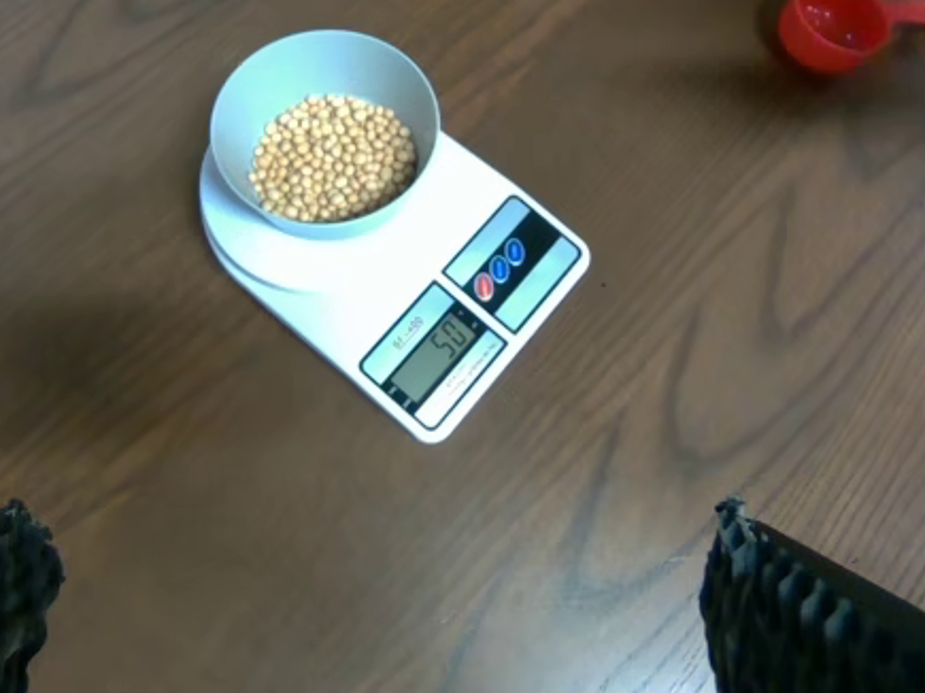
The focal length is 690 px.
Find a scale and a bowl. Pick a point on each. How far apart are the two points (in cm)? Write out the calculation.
Scale: pixel (417, 300), depth ≈ 39.7 cm
Bowl: pixel (320, 60), depth ≈ 39.4 cm
Gap in the image plane ≈ 14.8 cm
Depth gap = 39.7 - 39.4 = 0.3 cm
Distance = √(gap in the image plane² + depth gap²) = √(14.8² + 0.3²) = 14.8 cm
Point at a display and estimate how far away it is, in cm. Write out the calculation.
Location: (417, 375)
Edge pixels: (405, 390), (463, 323)
Apparent size = √((463 - 405)² + (390 - 323)²) = 89 px
Real size ≈ 5.1 cm
Distance from the camera = focal length · real size / apparent size = 690 · 5.1 / 89 = 39.5 cm
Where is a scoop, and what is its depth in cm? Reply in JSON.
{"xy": [838, 24], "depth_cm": 46.2}
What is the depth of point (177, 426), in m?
0.397
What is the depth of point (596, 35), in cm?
48.3
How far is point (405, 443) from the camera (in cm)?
39.3
